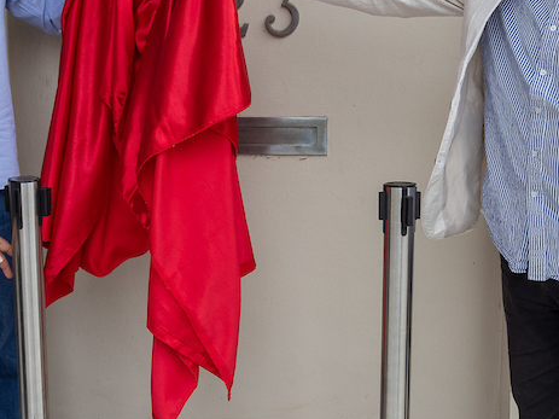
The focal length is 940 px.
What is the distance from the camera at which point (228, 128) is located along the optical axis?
2.72m

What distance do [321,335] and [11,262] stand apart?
1046 mm

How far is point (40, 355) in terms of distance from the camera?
258 cm

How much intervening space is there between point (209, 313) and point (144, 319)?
0.59m

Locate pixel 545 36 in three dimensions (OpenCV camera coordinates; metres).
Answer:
(0.63, -0.41, 2.21)

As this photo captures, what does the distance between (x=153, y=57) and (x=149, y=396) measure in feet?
4.14

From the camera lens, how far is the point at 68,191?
2.78 meters

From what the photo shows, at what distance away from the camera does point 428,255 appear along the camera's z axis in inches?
122

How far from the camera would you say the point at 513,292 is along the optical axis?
2.43 metres

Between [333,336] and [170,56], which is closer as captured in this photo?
[170,56]

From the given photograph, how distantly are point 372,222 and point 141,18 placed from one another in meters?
1.00

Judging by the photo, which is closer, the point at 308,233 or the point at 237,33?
the point at 237,33

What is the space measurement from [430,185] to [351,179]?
64 cm

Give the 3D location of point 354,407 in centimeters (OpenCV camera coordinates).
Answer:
(26, 68, 324)

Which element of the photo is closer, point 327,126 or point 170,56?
point 170,56

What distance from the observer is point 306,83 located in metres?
3.08

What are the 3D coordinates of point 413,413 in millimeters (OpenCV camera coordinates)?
(459, 697, 3207)

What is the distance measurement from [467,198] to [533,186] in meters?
0.28

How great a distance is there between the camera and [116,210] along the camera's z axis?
2.87 metres

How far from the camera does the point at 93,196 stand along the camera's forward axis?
9.22ft

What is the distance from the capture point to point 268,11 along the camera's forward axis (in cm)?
305
